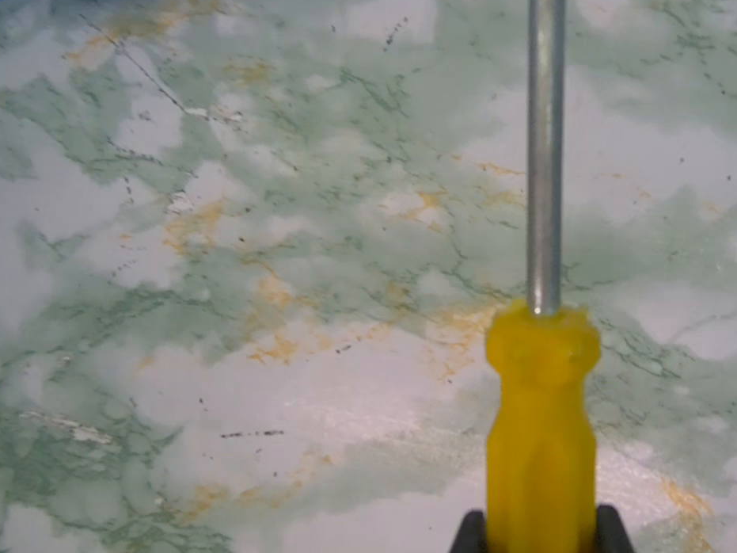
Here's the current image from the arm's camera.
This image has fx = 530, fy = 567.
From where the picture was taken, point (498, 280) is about 19.9 cm away.
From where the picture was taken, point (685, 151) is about 16.9 cm away.
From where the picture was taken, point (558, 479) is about 7.3 cm away.
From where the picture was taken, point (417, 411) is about 21.6 cm away.
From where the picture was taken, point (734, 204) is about 16.4 cm away.
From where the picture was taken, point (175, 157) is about 24.8 cm away.
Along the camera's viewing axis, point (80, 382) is 27.4 cm out.
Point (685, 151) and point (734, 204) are 2.5 cm apart.
